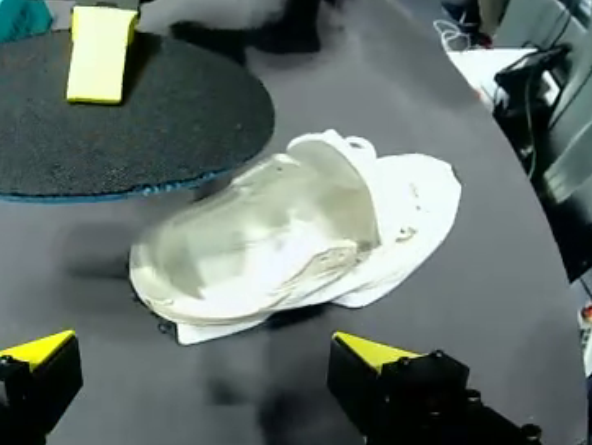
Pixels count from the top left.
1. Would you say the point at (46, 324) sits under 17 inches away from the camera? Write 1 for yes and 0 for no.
1
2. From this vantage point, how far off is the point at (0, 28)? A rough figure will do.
Roughly 29 centimetres from the viewpoint.
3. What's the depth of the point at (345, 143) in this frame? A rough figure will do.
I'd say 16 centimetres.
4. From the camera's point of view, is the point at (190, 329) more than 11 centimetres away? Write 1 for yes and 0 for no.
1
